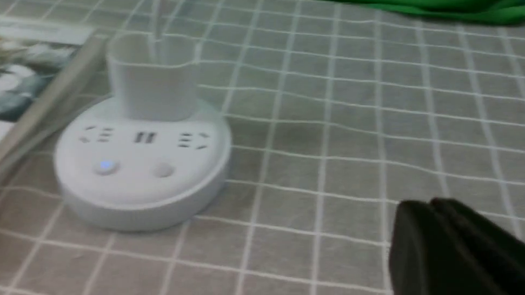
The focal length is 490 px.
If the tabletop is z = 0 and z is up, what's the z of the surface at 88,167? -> It's 3.1 centimetres up.
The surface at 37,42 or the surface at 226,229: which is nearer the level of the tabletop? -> The surface at 226,229 is lower.
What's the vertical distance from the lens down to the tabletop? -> The camera is at 30.5 centimetres.
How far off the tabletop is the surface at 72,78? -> Its height is 2.5 centimetres.
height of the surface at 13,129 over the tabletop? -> It's 3.3 centimetres up.
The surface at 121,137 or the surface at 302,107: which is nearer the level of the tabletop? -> The surface at 302,107 is lower.
